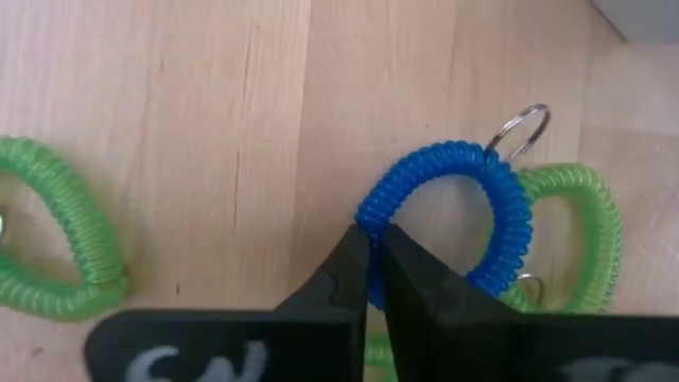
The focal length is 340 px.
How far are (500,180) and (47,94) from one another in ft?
0.43

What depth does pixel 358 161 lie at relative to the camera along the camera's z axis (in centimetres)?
10.7

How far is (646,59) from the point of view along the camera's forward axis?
0.11 metres

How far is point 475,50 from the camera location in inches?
4.30

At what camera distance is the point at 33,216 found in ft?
0.32

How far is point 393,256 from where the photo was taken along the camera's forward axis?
8.4 centimetres

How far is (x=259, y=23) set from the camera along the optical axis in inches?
4.05

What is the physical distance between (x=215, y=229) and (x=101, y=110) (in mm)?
48

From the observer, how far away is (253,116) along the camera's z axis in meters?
0.10

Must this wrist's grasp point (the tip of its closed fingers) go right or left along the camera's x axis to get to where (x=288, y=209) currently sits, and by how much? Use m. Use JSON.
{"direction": "left", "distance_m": 0.026}

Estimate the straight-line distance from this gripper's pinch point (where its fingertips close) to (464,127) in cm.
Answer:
4.8

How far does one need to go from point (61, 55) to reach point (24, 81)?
0.48 inches

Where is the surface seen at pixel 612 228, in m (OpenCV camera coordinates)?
(0.087, 0.012, 0.109)

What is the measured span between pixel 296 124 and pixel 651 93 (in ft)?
0.39

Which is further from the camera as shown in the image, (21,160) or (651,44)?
(651,44)

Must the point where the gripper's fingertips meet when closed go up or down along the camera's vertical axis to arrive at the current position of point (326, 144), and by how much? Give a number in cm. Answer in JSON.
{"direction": "up", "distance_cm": 3.3}

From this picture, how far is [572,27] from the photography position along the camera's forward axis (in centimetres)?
11.1

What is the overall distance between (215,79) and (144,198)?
41 millimetres

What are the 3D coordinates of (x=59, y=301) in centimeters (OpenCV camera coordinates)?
(-7.8, 3.1, 9.6)

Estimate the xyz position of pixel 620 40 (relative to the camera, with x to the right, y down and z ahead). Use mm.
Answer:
(92, -49, 112)

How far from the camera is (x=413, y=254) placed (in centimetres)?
8.4

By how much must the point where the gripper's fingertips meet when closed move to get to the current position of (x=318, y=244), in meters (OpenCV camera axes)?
(-0.017, -0.002, -0.003)

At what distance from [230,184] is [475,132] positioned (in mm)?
78
